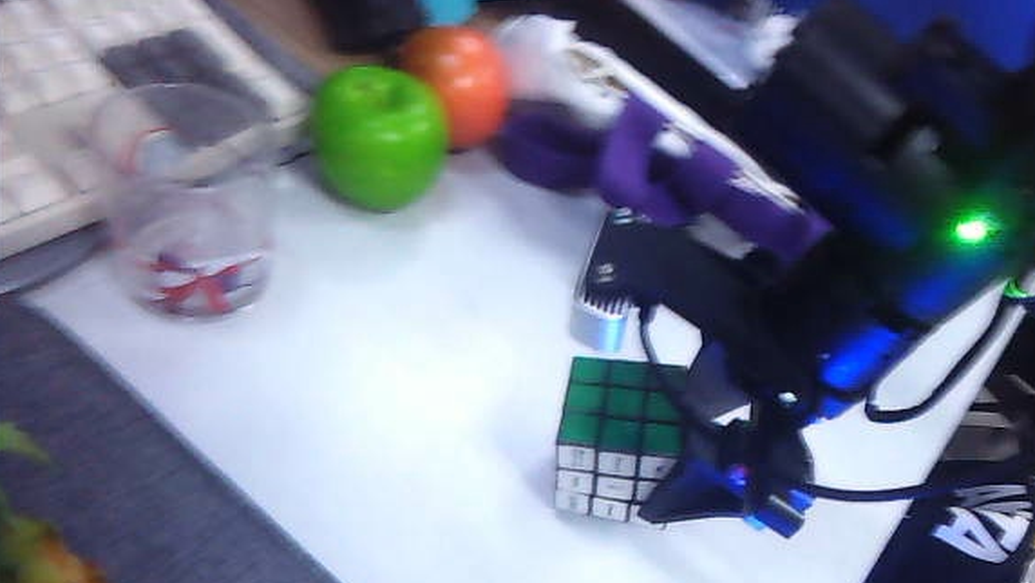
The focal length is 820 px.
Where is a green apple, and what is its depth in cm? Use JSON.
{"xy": [377, 134], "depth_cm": 46.4}
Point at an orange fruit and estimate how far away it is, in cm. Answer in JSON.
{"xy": [465, 82], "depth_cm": 52.3}
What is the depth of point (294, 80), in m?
0.523
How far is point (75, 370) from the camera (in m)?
0.361
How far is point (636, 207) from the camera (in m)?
0.528
